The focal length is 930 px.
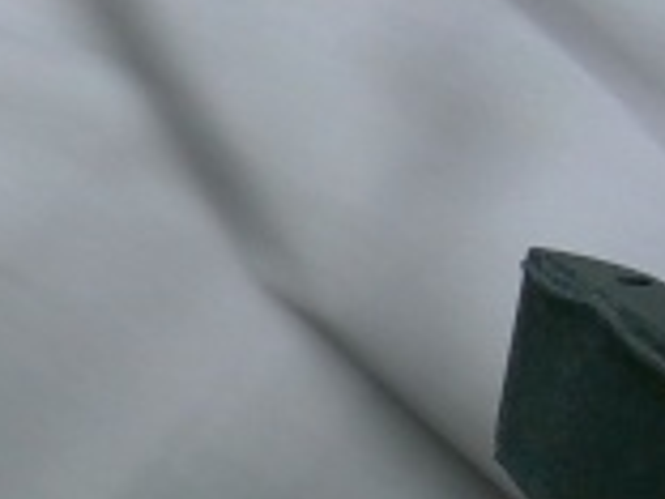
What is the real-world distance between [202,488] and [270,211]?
0.187 ft

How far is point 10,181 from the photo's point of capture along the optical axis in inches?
6.72

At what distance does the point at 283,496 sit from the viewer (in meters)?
0.154

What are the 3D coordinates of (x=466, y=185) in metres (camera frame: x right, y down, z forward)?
(0.025, -0.012, 0.193)

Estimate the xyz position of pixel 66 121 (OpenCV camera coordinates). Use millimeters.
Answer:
(-53, -26, 181)

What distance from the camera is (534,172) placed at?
7.82 inches

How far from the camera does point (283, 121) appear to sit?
7.51 inches

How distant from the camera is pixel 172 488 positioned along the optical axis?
149mm

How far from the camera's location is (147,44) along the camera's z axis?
19.5cm

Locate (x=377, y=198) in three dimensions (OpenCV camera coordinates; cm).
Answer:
(0.7, -1.0, 18.7)

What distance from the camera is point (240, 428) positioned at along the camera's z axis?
0.157m

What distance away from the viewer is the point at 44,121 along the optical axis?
180mm

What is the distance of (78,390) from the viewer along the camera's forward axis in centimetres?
15.1
